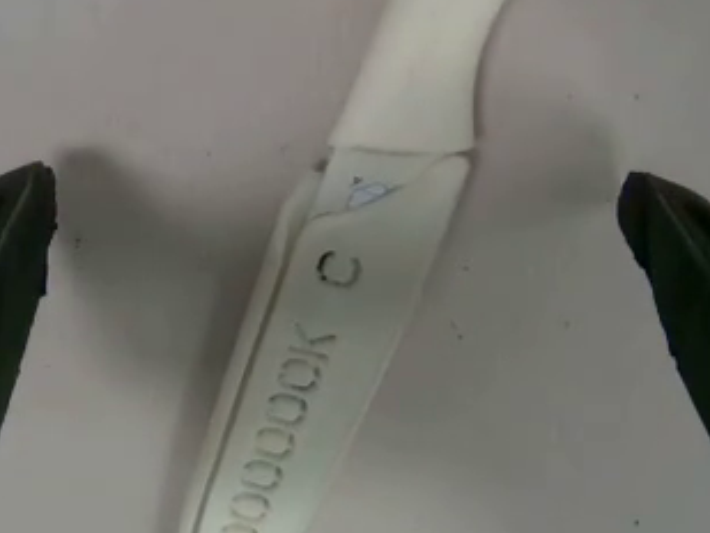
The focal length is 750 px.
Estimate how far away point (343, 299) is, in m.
0.14
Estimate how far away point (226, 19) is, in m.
0.14
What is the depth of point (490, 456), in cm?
15.2
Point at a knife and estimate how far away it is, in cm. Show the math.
Location: (366, 290)
Endpoints: (318, 169), (450, 222)
Size in the image = √((450 - 318)² + (222 - 169)²) = 142 px
Real size ≈ 2.7 cm
Depth = focal length × real size / size in the image = 750 × 2.7 / 142 = 14.3 cm
